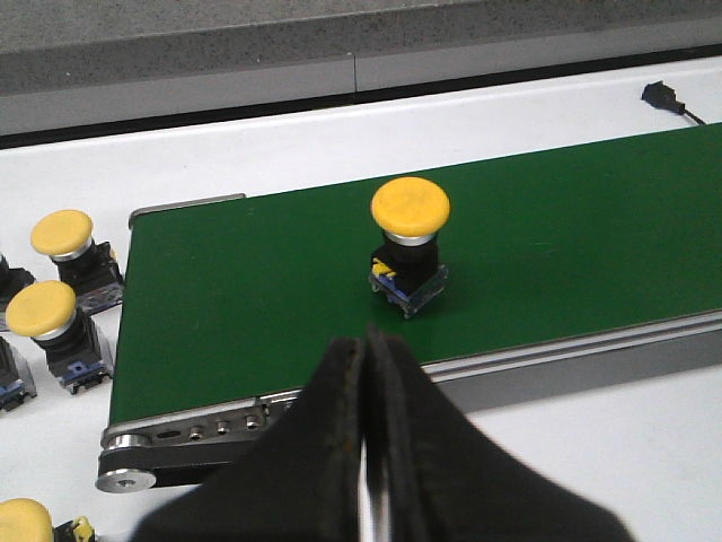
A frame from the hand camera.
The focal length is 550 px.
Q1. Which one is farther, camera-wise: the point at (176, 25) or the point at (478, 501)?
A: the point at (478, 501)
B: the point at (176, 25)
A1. B: the point at (176, 25)

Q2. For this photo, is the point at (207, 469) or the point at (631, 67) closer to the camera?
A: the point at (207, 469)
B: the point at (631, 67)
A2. A: the point at (207, 469)

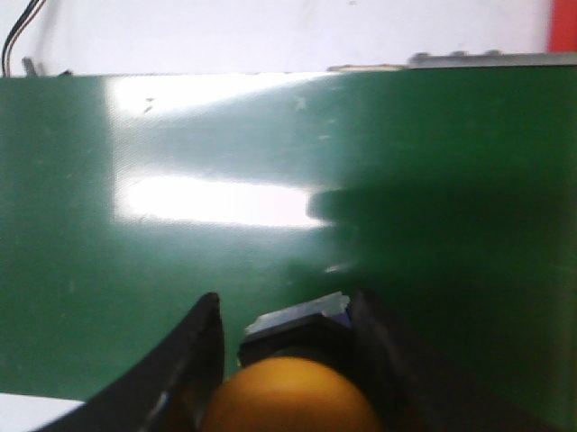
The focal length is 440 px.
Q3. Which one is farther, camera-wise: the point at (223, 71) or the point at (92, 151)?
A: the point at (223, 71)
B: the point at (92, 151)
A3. A: the point at (223, 71)

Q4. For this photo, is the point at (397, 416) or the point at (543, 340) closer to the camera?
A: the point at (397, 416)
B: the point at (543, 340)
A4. A: the point at (397, 416)

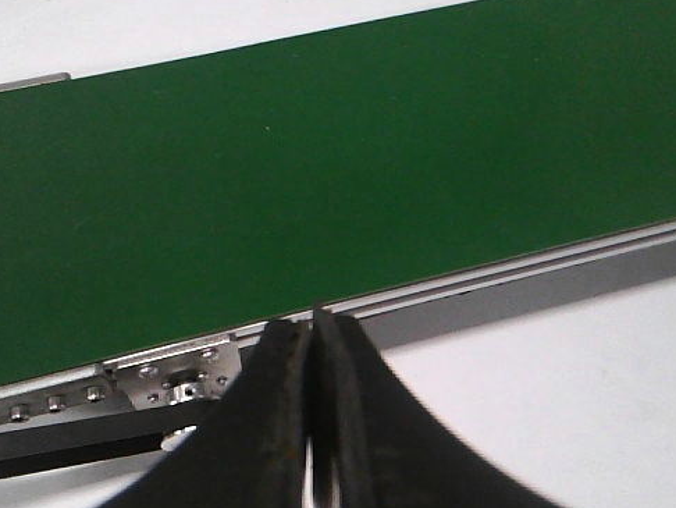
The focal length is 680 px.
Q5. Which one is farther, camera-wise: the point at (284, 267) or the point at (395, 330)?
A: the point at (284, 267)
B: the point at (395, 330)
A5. B: the point at (395, 330)

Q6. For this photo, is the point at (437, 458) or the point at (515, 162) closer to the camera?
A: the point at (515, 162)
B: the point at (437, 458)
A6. B: the point at (437, 458)

